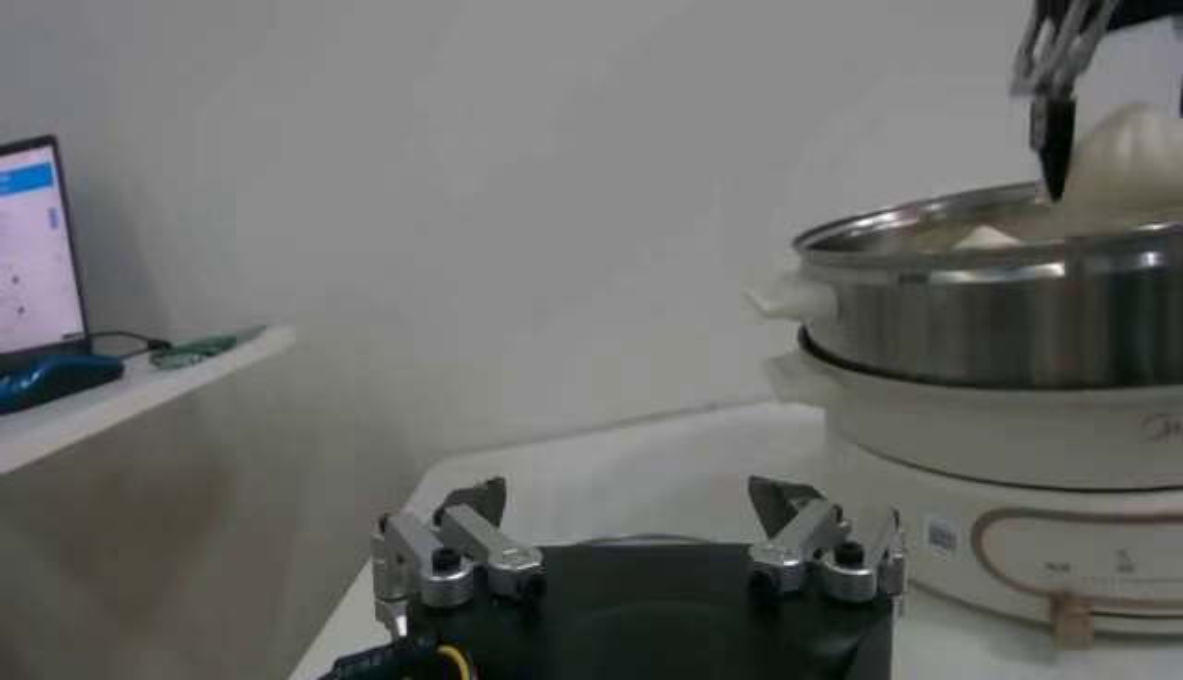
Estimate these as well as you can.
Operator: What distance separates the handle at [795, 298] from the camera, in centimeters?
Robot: 38.5 cm
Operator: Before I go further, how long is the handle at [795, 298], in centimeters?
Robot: 5.9 cm
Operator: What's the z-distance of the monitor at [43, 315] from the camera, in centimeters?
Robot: 66.1 cm
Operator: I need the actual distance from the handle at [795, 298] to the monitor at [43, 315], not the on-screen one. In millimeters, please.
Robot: 785 mm
